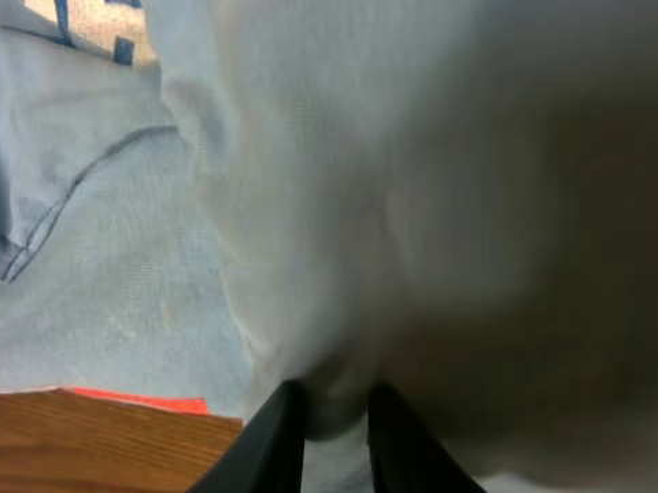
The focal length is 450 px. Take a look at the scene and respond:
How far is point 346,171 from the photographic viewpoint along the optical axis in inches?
3.75

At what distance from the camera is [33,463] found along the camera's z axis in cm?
22.2

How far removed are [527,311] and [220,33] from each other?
3.57 inches

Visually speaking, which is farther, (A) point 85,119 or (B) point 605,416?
(A) point 85,119

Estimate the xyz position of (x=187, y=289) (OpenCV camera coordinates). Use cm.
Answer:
(-3.9, 1.2, 12.3)

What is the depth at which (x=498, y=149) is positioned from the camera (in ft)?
0.29

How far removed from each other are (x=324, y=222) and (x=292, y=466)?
0.162ft

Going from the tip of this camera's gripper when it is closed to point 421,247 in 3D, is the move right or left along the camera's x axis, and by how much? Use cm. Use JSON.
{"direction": "right", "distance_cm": 1.9}

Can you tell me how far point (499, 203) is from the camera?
91 millimetres

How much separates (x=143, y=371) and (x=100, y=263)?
3.4cm

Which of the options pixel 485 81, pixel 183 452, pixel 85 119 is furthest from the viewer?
pixel 183 452

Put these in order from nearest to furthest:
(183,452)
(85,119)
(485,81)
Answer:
(485,81) → (85,119) → (183,452)

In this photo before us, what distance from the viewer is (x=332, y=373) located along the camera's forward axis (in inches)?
3.94

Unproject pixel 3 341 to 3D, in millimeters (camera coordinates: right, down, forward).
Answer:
(-106, 31, 145)

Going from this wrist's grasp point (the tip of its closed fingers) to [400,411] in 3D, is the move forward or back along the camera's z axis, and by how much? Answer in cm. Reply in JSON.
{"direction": "back", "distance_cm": 1.8}

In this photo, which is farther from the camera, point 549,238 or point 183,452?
point 183,452

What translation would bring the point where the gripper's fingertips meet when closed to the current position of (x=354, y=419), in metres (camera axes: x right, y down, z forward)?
(0.005, 0.005, 0.006)

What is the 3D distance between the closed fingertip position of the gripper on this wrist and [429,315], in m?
0.03

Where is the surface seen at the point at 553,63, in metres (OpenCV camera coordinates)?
(0.043, -0.035, 0.084)

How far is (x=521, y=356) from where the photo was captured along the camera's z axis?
0.10 m

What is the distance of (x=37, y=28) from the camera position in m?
0.13

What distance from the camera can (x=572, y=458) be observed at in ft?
0.33

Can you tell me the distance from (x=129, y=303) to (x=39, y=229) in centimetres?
4.1

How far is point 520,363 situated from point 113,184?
0.12 meters

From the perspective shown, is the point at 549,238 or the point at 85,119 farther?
the point at 85,119

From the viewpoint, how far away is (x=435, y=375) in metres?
0.10

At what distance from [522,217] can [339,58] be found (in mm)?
50
